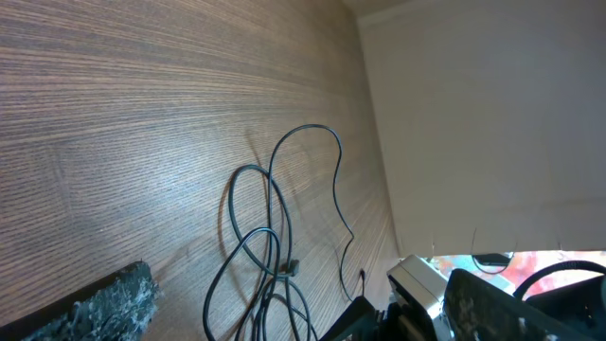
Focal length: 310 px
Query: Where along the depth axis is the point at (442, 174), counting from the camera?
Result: 89.5 centimeters
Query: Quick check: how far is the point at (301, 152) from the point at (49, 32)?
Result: 30.2 centimeters
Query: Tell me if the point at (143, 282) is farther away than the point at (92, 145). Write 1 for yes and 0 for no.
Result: 0
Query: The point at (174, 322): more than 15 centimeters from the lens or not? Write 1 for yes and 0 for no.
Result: 1
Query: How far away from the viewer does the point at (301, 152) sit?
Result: 43.1 centimeters
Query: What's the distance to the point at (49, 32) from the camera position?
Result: 16.5 centimeters
